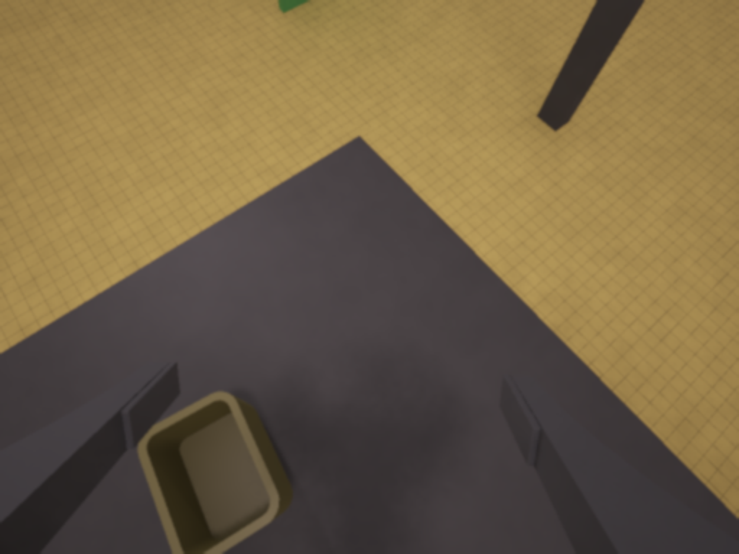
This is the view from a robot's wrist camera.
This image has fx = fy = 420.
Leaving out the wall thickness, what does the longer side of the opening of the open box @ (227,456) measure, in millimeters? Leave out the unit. 104
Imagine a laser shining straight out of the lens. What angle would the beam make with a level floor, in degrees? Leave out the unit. 67
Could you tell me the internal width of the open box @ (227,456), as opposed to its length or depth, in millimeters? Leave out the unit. 75
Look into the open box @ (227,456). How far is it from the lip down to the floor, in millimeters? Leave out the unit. 74
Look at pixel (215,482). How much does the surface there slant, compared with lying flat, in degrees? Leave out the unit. 0
